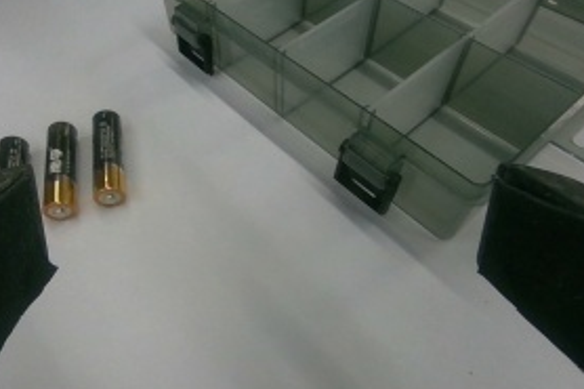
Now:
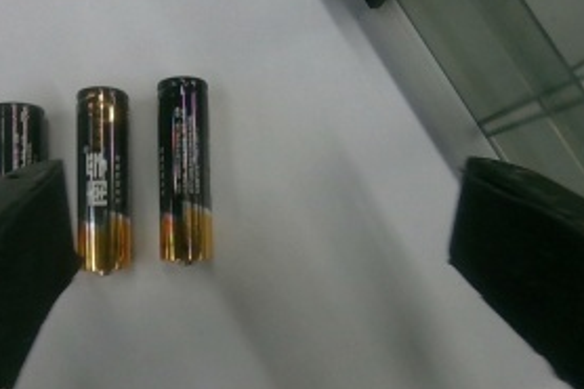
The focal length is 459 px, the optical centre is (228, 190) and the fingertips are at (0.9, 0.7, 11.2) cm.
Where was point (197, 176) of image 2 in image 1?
[113, 150]
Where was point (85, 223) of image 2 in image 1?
[47, 183]
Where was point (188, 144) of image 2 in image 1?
[108, 137]
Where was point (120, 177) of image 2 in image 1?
[70, 160]
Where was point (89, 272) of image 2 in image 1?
[51, 204]
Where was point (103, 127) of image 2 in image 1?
[61, 138]
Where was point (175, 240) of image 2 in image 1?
[99, 181]
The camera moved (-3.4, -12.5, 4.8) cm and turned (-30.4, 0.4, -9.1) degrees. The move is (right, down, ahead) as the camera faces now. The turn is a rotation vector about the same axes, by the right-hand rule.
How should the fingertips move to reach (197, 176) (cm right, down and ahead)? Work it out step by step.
In image 1: (113, 150)
Lens distortion: small
Corrected for the turn = (113, 150) rotated by (30.4, -0.4, 9.1) degrees = (114, -160)
Shift in y = -160 − 176 = -336 px
Pixels from centre = -160 − 190 = -350 px
Depth = (focal length × move down − pixels from centre × move ahead) / shift = (459 × (-12.5) − (-350) × 4.8) / (-336) = (-5737.5 − (-1680)) / (-336) = -4057.5 / (-336) = 12.1 cm
Right of the camera = (x − centre x) × depth / focal length = (197 − 228) × 12.1 / 459 = -0.8 cm
Down from the camera = (y − centre y) × depth / focal length = (176 − 190) × 12.1 / 459 = -0.4 cm
Offset = (right, down, depth) − fingertips = (-0.8, -0.4, 12.1) − (0.9, 0.7, 11.2) = (-1.7, -1.1, 0.9) cm
If I closed now, would that point be between the fingertips? maybe
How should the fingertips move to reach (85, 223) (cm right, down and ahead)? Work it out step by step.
In image 1: (47, 183)
Lens distortion: small
Corrected for the turn = (47, 183) rotated by (30.4, -0.4, 9.1) degrees = (34, -126)
Shift in y = -126 − 223 = -349 px
Pixels from centre = -126 − 190 = -316 px
Depth = (focal length × move down − pixels from centre × move ahead) / shift = (459 × (-12.5) − (-316) × 4.8) / (-349) = (-5737.5 − (-1516.8)) / (-349) = -4220.7 / (-349) = 12.1 cm
Right of the camera = (x − centre x) × depth / focal length = (85 − 228) × 12.1 / 459 = -3.8 cm
Down from the camera = (y − centre y) × depth / focal length = (223 − 190) × 12.1 / 459 = 0.9 cm
Offset = (right, down, depth) − fingertips = (-3.8, 0.9, 12.1) − (0.9, 0.7, 11.2) = (-4.7, 0.2, 0.9) cm
If I closed now, would that point be between the fingertips? maybe
